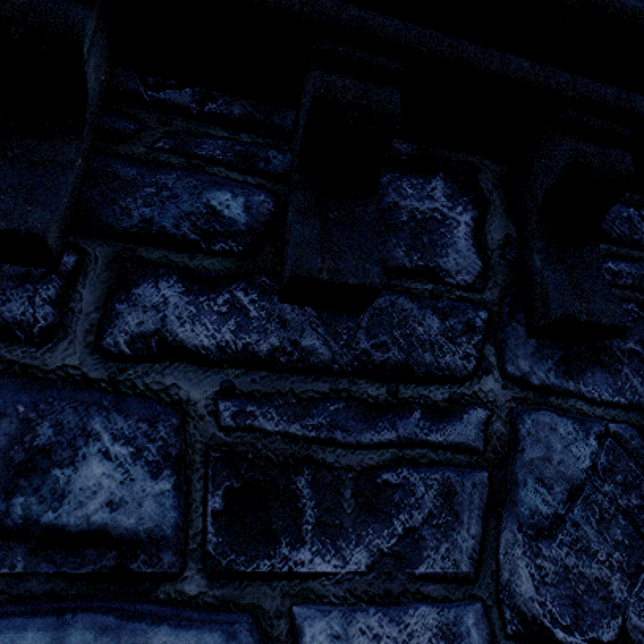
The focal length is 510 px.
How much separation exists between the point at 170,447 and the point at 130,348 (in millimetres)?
324

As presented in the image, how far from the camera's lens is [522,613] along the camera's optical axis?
163 cm

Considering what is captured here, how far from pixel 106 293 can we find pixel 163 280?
173mm

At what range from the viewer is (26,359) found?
153cm

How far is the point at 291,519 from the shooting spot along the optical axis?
1560 mm

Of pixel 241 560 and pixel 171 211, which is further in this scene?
pixel 171 211

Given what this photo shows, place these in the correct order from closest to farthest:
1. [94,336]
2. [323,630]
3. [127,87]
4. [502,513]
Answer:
[323,630] < [94,336] < [502,513] < [127,87]

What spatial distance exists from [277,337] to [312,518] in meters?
0.58

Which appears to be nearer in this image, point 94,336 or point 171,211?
point 94,336

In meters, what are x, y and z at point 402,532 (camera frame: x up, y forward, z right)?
(-0.67, 1.62, 0.26)

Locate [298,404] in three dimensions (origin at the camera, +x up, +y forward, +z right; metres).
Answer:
(-0.27, 1.67, -0.07)

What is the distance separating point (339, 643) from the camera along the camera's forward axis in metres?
1.49

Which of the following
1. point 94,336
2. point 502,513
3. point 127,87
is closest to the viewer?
point 94,336

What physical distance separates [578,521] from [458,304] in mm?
887

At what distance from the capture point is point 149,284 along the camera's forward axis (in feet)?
5.52

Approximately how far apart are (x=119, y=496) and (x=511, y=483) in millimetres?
1269

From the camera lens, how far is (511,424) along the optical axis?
1.84 m

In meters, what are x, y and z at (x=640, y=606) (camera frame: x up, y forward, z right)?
(-1.00, 1.74, 1.12)

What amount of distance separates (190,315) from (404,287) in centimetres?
78

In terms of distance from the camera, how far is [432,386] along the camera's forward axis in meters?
1.81

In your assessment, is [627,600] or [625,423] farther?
[625,423]

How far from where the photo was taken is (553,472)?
182 centimetres

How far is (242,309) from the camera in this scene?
173 centimetres
